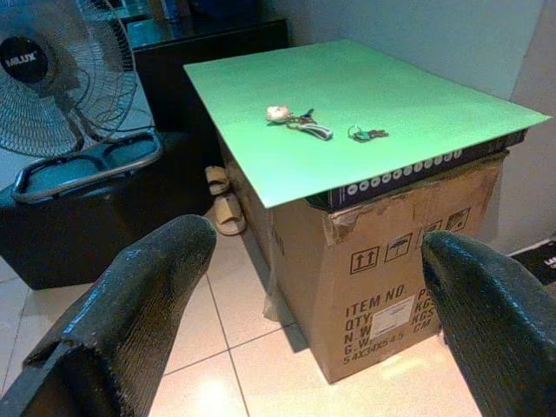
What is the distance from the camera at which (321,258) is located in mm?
547

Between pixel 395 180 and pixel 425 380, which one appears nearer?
pixel 395 180

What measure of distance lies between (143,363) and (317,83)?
69.6 cm

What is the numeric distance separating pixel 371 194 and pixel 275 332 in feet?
1.792

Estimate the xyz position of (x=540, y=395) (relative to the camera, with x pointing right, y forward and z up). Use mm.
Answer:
(43, 60, -31)

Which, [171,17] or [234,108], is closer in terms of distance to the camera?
[234,108]

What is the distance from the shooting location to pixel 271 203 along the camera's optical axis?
408 millimetres

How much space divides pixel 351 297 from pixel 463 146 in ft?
0.942

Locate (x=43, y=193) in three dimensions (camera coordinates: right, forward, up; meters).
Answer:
(-0.603, 0.887, 0.045)

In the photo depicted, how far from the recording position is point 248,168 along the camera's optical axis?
469 mm

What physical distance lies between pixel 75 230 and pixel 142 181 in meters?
0.218

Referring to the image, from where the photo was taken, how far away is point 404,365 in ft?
2.622

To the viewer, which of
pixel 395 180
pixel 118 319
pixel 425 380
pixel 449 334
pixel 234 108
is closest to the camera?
pixel 118 319

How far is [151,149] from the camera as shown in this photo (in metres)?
1.024

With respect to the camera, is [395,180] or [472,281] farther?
[395,180]

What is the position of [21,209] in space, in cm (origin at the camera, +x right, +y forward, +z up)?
(-65.8, 88.6, 0.3)

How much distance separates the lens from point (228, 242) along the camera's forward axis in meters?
1.151

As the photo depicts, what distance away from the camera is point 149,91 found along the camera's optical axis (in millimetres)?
1139

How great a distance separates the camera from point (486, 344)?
0.072 m

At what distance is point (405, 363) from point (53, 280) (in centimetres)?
99.5

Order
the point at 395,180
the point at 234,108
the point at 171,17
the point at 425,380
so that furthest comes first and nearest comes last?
the point at 171,17, the point at 425,380, the point at 234,108, the point at 395,180

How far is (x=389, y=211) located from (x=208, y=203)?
2.900 feet

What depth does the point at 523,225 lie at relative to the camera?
0.829 metres
